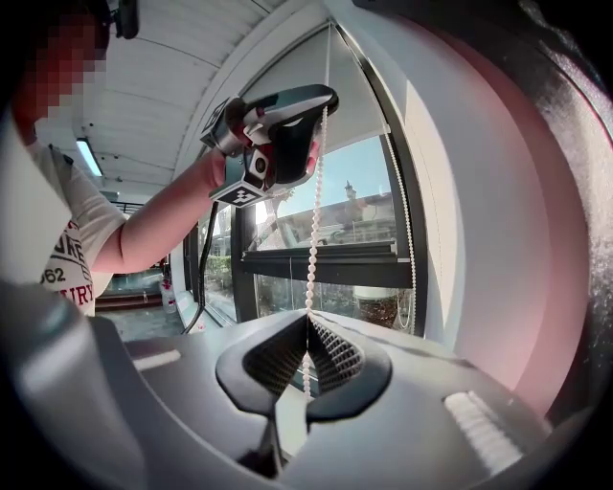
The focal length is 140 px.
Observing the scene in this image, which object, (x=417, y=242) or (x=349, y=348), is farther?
(x=417, y=242)

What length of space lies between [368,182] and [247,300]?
2.831 ft

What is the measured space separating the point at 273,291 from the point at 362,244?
1.827 ft

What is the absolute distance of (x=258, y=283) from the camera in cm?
82.1

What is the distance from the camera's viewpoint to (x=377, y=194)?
399mm

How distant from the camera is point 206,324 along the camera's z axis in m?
1.093

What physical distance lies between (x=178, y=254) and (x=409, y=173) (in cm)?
329.7

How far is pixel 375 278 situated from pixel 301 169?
13.93 inches

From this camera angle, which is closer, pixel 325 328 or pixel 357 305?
pixel 325 328

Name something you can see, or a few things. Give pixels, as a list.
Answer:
- chain (315, 221)
- window (316, 259)

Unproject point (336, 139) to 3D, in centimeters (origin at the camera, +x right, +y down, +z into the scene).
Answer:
(7.7, -31.4, 37.7)

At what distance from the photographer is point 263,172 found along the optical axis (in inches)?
6.39

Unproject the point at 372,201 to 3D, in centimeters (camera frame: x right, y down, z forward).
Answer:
(18.5, -12.7, 41.0)

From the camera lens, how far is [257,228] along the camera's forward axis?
29.68 inches

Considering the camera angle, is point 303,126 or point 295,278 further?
point 295,278

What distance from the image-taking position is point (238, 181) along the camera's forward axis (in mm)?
141

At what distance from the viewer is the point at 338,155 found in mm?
477

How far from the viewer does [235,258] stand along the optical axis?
0.777 meters
